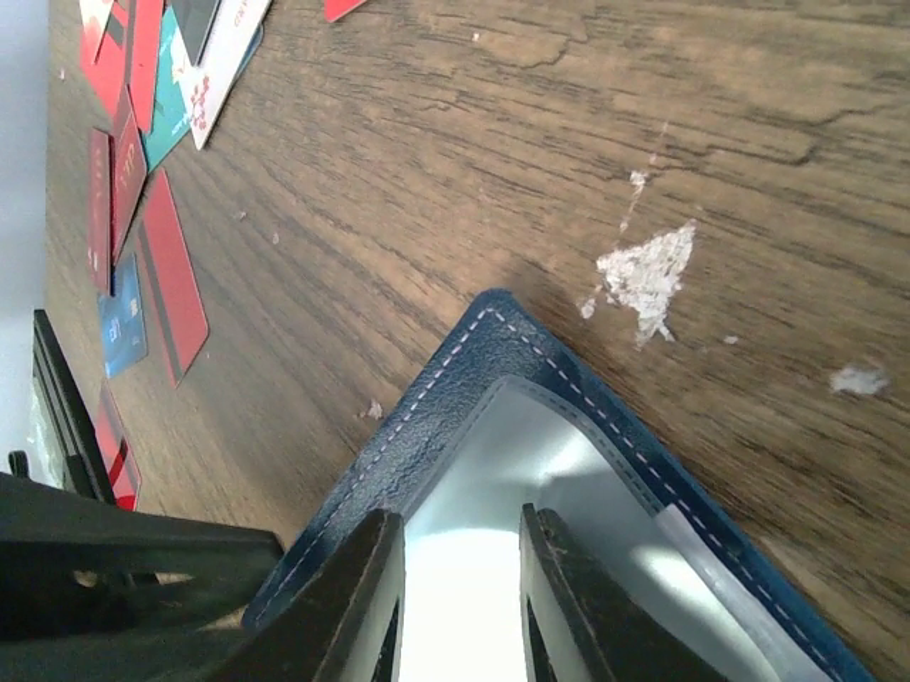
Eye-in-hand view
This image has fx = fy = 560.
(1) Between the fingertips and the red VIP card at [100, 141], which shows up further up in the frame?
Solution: The red VIP card at [100, 141]
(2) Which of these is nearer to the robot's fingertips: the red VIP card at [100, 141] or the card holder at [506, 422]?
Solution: The card holder
